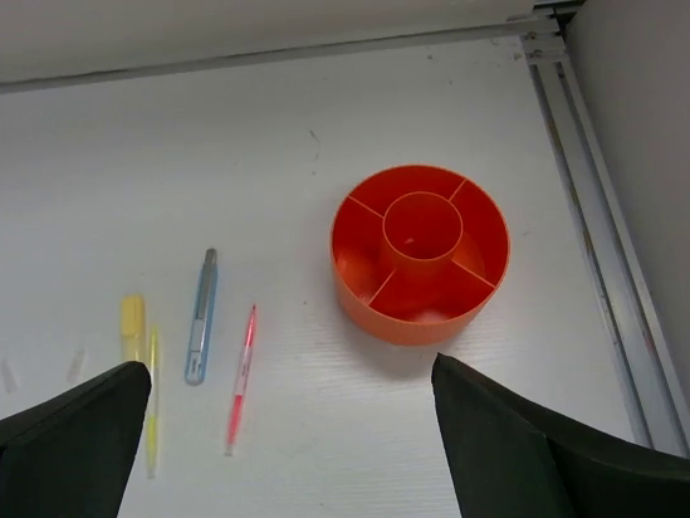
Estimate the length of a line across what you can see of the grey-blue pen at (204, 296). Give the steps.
Actual span ≈ 14.4 cm
Endpoints: (193, 384), (211, 248)
Span in the image = √((211 - 193)² + (384 - 248)²) = 137 px
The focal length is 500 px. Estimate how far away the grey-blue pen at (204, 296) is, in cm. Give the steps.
Depth = focal length × actual span / span in the image = 500 × 14.4 / 137 = 52.6 cm
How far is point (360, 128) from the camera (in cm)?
57.1
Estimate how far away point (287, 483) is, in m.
0.444
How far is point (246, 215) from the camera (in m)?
0.542
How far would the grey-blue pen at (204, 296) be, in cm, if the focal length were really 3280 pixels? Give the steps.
Depth = focal length × actual span / span in the image = 3280 × 14.4 / 137 = 344.8 cm
